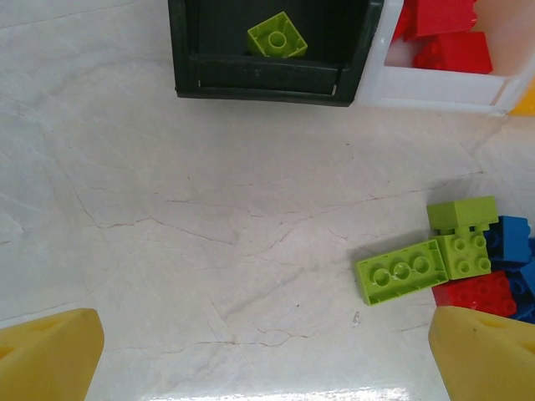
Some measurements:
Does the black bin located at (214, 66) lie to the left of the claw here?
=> yes
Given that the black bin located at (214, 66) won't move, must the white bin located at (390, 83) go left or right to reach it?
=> left
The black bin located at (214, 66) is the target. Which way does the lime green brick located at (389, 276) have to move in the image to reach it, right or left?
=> left
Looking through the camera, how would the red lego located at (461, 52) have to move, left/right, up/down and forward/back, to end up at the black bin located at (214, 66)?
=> 6.9 inches to the left / 1.0 inches down / 1.3 inches back
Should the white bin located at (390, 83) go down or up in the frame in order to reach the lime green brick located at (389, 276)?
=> down
